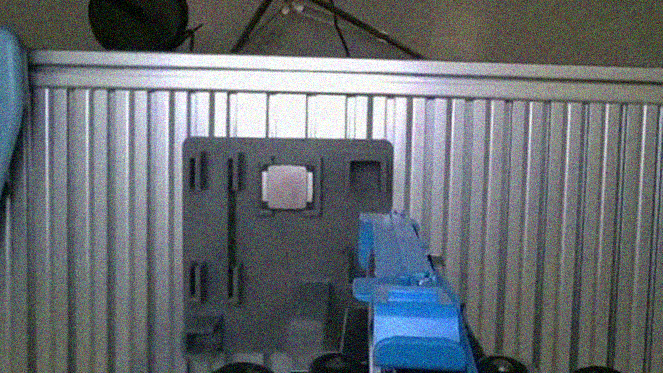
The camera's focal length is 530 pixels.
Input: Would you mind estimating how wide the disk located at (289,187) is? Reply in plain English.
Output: I'd put it at 5.1 cm.
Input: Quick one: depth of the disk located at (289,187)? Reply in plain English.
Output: Maybe 51.1 cm.
